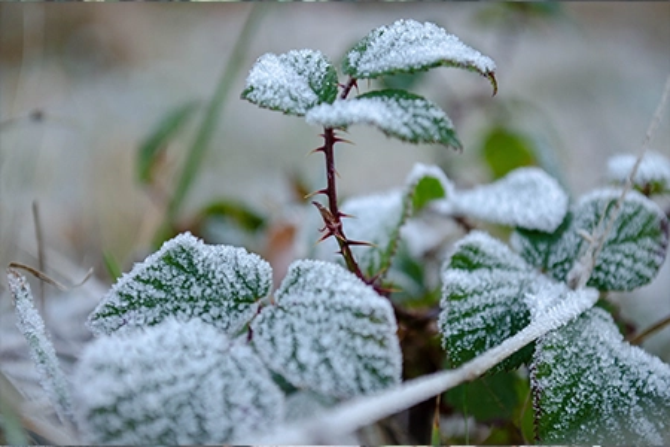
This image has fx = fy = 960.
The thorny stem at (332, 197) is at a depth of 213 millimeters.
